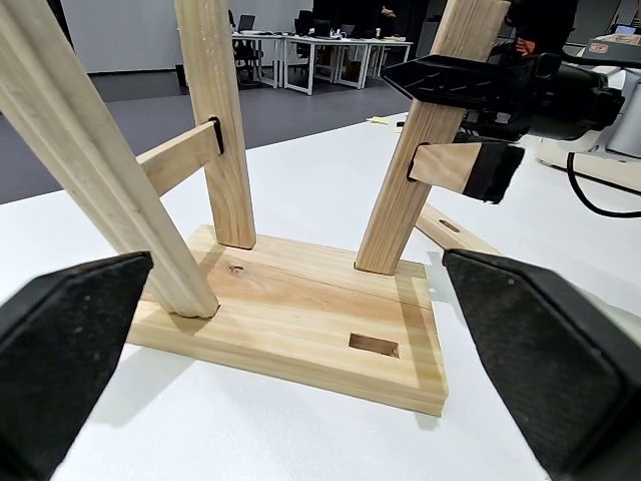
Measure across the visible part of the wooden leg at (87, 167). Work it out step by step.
Actual span ≈ 3.5 cm
Endpoints: (61, 183), (127, 145)
Span in pixels = √((127 − 61)² + (183 − 145)²) = 76 px
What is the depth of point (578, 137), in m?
0.221
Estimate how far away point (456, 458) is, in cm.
17.9
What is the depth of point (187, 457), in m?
0.170
